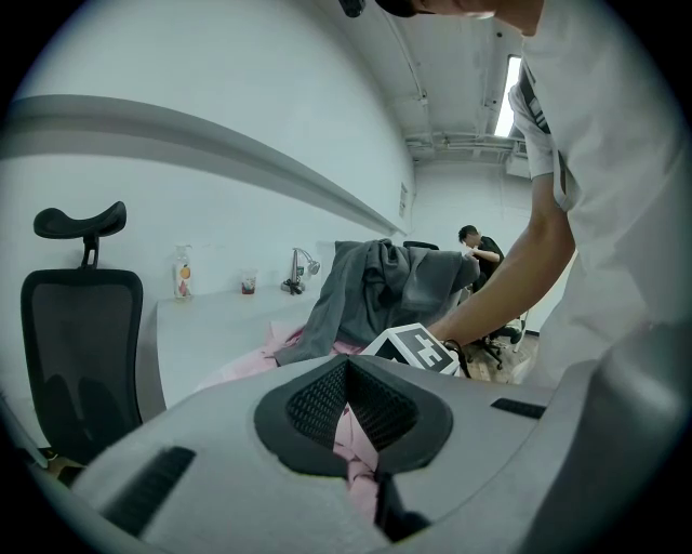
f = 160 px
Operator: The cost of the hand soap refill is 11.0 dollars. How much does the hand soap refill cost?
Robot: 11.0 dollars
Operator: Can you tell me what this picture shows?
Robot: A fisheye view from a gripper shows fabric piled on a white table in a white-walled room, with a person reaching in beside it and another person in the background.
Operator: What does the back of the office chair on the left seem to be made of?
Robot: It seems to be made of black mesh in a dark frame.
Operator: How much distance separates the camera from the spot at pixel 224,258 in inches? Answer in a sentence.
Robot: The camera depth at the spot at pixel 224,258 is 28 inches.
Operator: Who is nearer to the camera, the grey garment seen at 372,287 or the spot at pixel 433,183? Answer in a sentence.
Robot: Of the grey garment seen at 372,287 and the spot at pixel 433,183, the lower depth value goes to the grey garment seen at 372,287.
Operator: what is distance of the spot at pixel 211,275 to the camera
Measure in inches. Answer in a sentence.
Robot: The camera sees the spot at pixel 211,275 at a depth of 26 inches.
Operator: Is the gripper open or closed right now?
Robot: Mostly closed, tips together
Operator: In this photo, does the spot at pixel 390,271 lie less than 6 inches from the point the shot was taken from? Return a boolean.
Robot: false
